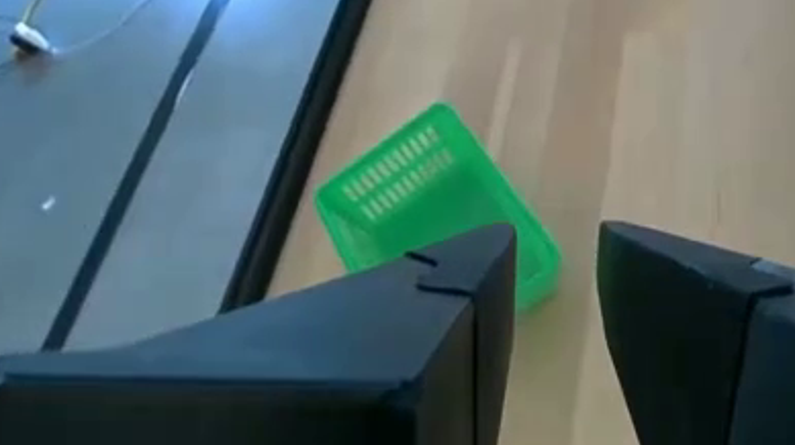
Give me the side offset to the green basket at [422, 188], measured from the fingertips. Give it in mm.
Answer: left by 66mm
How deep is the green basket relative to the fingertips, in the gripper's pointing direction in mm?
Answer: roughly 341mm
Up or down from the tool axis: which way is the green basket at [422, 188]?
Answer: down
